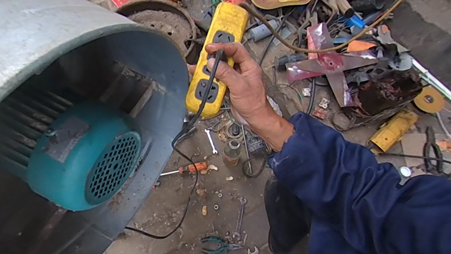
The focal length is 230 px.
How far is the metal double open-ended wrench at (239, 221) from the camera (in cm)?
86.0
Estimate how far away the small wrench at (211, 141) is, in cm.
97.0
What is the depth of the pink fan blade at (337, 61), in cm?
82.4
